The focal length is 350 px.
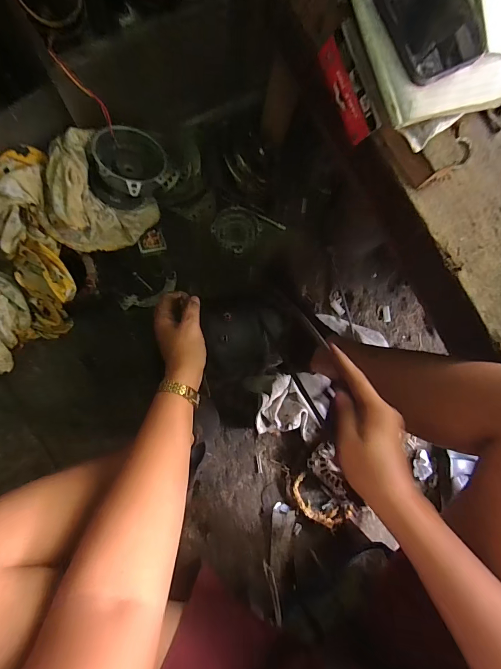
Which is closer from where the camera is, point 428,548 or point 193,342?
point 428,548

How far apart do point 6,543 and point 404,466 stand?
342 millimetres

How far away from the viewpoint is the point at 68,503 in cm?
33.2

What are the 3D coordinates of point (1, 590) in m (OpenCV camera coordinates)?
(-0.185, 0.191, 0.261)

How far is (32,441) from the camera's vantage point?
630 mm

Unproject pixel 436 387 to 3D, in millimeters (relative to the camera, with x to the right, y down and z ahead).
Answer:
(211, 61, 399)

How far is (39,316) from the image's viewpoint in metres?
0.584

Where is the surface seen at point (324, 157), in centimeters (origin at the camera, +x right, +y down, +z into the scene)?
(13.9, -33.4, 66.5)

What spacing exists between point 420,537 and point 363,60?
431 millimetres

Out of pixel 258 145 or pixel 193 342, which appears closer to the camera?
pixel 193 342

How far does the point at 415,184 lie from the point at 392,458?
281 millimetres

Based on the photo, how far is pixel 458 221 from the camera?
1.265ft

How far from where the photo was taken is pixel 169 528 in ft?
1.065

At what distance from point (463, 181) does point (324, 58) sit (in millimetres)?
200

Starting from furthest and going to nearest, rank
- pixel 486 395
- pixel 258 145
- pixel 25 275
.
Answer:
pixel 258 145
pixel 25 275
pixel 486 395

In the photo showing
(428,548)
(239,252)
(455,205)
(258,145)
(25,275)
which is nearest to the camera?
(428,548)

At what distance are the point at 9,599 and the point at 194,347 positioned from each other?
0.273m

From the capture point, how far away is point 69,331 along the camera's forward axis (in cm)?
63.1

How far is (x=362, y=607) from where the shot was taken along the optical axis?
436 mm

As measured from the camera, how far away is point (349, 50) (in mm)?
344

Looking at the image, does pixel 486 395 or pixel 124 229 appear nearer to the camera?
pixel 486 395

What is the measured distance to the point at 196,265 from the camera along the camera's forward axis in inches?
26.68

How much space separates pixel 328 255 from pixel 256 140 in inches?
10.10
